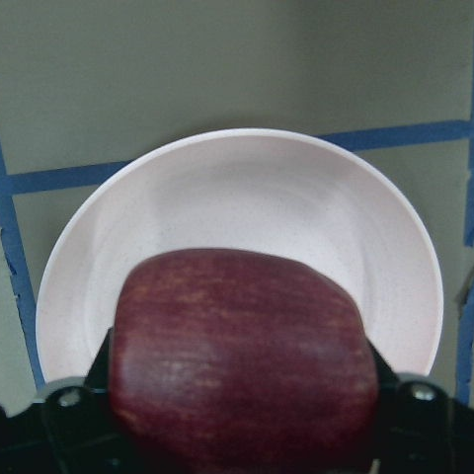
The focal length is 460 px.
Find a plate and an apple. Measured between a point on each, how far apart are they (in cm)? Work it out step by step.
Plate: pixel (270, 187), depth: about 22.7 cm
Apple: pixel (241, 355), depth: about 10.8 cm
Offset in the image plane: about 5.7 cm
Depth offset = 22.7 - 10.8 = 11.9 cm
Straight-line distance = sqrt(offset in the image plane^2 + depth offset^2) = sqrt(5.7^2 + 11.9^2) = 13.2 cm
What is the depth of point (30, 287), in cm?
24.2
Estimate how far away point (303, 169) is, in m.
0.217
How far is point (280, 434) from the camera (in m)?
0.104
